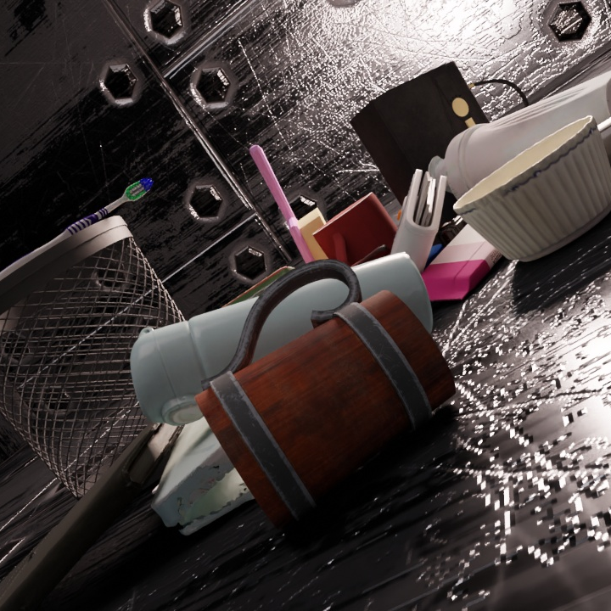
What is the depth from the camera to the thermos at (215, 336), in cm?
54.2
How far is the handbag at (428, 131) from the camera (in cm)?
90.1
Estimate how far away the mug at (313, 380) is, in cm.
40.7
